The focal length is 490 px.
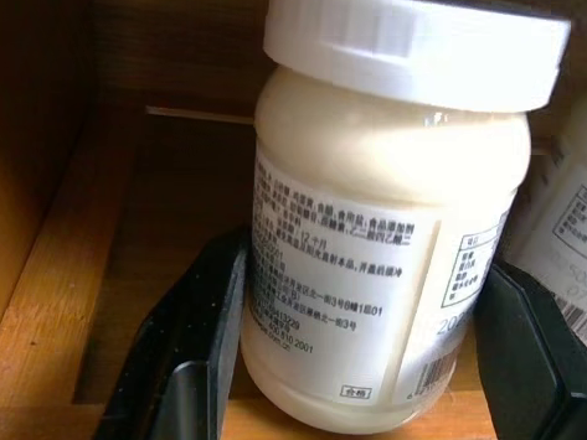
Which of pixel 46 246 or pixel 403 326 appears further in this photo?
pixel 46 246

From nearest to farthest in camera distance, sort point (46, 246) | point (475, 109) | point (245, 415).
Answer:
point (475, 109) < point (245, 415) < point (46, 246)

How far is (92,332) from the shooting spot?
0.420 ft

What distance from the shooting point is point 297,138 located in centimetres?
7.5

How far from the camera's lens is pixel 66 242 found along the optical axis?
0.498 feet

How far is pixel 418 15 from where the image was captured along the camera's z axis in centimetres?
6.1

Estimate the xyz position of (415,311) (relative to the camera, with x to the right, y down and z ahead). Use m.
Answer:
(0.021, 0.016, 0.081)

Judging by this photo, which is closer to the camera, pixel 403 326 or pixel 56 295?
pixel 403 326

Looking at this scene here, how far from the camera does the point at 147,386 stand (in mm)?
68

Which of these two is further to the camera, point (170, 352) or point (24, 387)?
point (24, 387)

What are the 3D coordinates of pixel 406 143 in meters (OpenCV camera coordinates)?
(0.016, -0.011, 0.068)

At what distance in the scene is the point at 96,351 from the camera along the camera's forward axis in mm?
124

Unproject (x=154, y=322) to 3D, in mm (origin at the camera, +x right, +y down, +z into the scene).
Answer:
(-21, 16, 76)

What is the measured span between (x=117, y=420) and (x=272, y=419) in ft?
0.172

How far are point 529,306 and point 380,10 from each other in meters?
0.055

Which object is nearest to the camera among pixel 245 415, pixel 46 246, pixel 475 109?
pixel 475 109

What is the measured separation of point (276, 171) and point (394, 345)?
3.6cm

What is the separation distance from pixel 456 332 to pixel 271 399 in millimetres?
41

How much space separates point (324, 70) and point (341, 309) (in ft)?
0.127

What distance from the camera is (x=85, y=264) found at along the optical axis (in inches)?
5.74

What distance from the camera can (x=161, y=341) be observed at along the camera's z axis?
73 millimetres

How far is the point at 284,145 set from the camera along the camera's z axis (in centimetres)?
7.7
